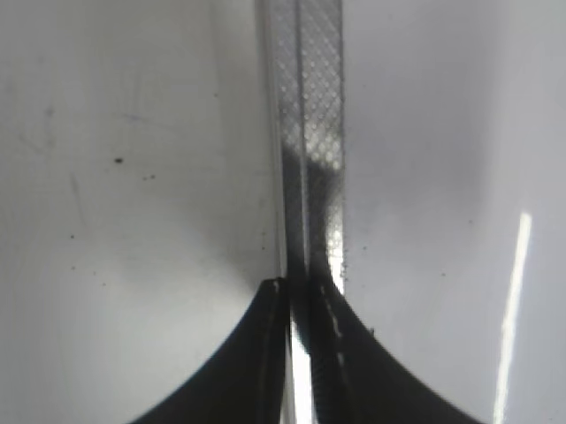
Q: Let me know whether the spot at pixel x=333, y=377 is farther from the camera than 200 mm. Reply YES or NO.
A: NO
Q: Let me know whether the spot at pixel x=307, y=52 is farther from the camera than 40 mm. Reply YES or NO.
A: YES
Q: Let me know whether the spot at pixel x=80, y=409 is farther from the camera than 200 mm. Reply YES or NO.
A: NO
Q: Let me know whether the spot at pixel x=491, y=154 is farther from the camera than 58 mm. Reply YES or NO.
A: YES
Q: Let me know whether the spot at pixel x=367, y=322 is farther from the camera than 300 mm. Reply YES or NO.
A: NO
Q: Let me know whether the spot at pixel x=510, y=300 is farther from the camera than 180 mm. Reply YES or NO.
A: NO
